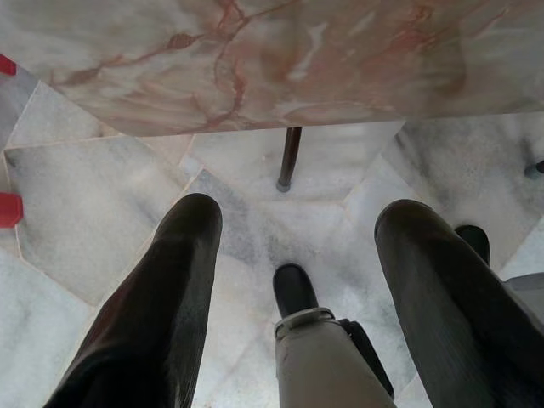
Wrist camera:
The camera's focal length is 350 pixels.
(1) what depth is point (191,197) at
In millimeters, please. A rough figure will do.
Solution: 106 mm
(2) If I'm looking through this camera, how far away is point (71,218), in millimeters? A rough figure will do.
Solution: 655 mm
(3) Check whether the distance from the camera to point (322,203) exceeds 270 mm. Answer yes or no.
Solution: Yes
(4) Which is closest to the camera between point (465,93) and point (212,183)?
Solution: Point (465,93)
(5) From the camera's point of view, is point (1,102) more than 300 mm away? Answer yes or no.
Solution: Yes
(6) In this picture, how far from the camera is point (245,269), in millimeters? A rough figure will do.
Solution: 647 mm
(7) How far do you reckon point (322,203) is from point (245,269), in millimeters? A rough figure will do.
Solution: 190 mm
